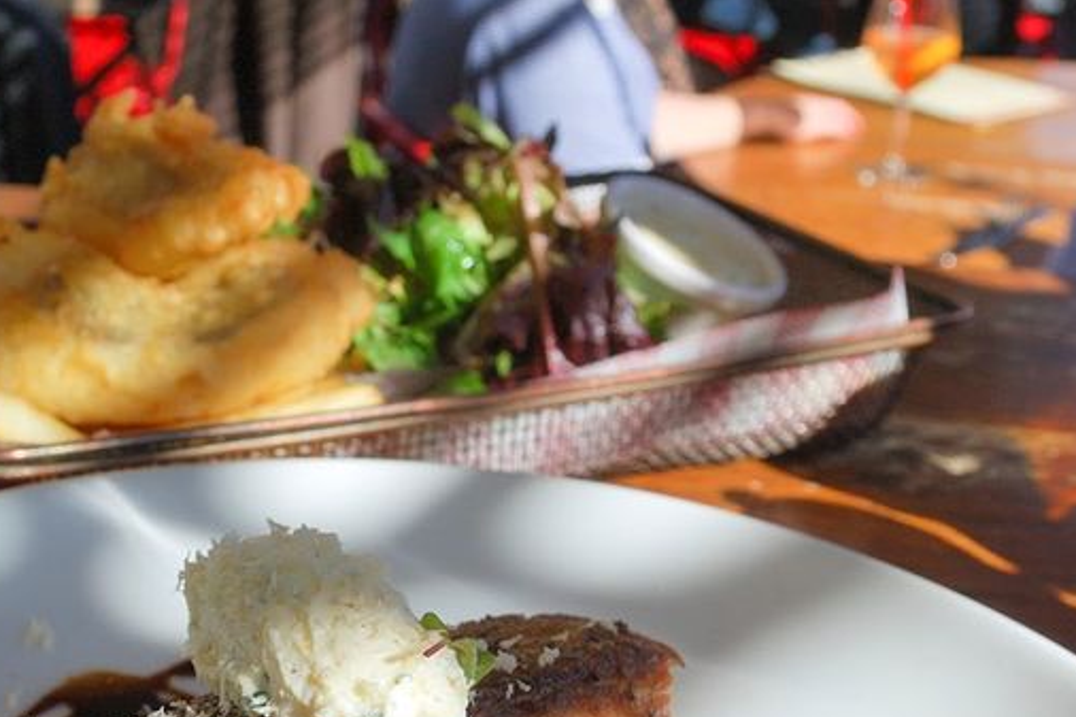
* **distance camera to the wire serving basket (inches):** 23.2
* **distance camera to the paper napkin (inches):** 42.2
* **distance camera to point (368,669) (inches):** 17.0
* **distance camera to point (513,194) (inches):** 25.8
